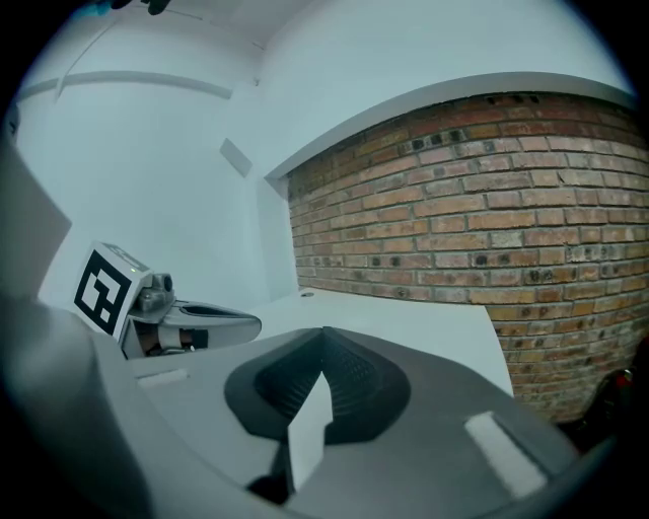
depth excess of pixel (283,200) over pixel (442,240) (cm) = 45.4
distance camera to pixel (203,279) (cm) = 67.2
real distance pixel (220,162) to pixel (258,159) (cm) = 23.8
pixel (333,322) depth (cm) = 46.2
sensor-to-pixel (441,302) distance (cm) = 44.7
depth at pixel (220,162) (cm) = 72.5
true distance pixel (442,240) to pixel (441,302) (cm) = 21.4
